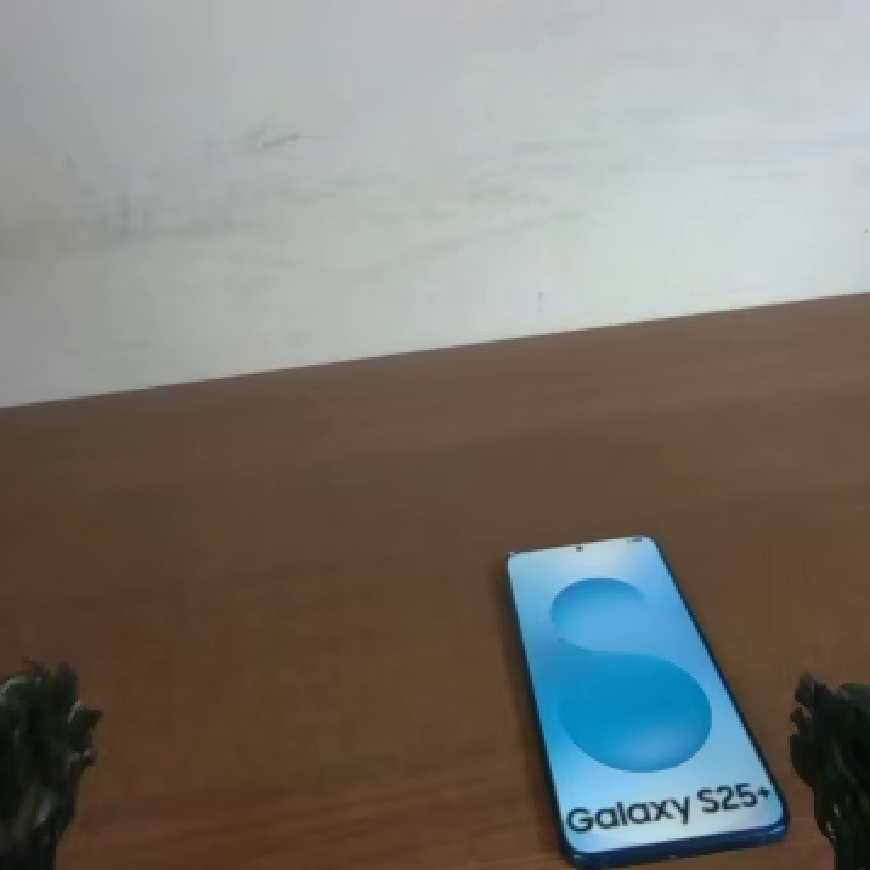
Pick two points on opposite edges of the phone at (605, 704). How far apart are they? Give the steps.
Physical span ~ 7.4 cm
Edges: (539, 718), (722, 681)
Apparent span = sqrt((722 - 539)**2 + (718 - 681)**2) = 187 px
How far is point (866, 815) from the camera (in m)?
0.087
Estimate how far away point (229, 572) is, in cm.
41.1
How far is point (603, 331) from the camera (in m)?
0.633
